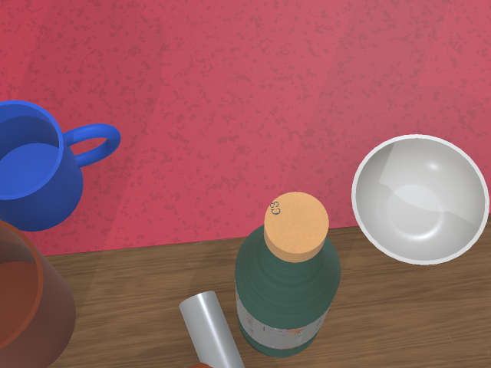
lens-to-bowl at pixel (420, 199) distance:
646 mm
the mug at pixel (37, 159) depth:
658 mm
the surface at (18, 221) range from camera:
618 mm
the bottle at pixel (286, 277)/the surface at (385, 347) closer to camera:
the bottle at pixel (286, 277)
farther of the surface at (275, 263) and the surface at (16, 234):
the surface at (16, 234)
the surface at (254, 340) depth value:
582 mm
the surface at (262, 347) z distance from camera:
588 mm
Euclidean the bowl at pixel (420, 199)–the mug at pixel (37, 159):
288 mm
